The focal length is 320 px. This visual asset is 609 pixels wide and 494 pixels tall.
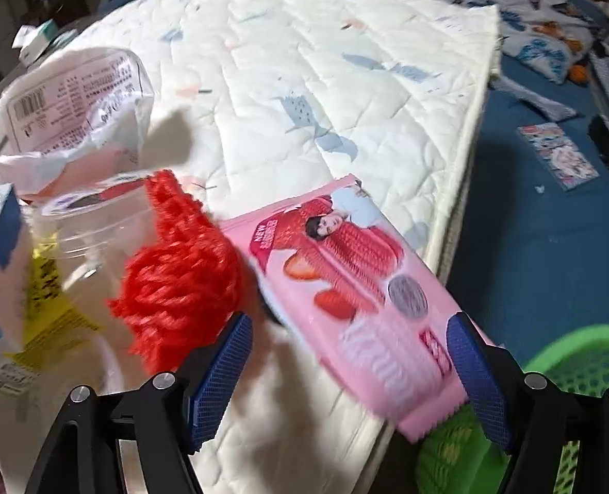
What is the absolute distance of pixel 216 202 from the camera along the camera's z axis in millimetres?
188

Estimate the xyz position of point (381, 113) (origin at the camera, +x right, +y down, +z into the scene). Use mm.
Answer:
(55, -99, 217)

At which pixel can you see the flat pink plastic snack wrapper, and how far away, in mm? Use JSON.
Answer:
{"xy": [357, 282], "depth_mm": 126}

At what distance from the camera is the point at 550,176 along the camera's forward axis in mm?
547

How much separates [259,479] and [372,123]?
0.744 feet

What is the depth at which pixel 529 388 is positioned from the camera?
0.059 meters

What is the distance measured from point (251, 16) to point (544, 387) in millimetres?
464

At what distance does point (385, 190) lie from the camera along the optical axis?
181mm

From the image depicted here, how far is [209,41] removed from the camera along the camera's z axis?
30.9 cm

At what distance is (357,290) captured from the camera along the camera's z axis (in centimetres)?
12.4

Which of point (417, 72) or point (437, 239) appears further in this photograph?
point (417, 72)

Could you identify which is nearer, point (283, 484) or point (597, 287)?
point (283, 484)

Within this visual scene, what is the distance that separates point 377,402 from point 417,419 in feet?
0.063

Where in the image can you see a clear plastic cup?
(88,221)

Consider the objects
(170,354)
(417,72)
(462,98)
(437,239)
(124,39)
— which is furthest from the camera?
(124,39)

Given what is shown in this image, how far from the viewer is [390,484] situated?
310mm

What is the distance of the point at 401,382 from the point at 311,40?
0.323 metres

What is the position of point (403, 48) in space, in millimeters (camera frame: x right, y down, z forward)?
(94, -202, 266)

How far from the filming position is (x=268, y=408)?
0.131m
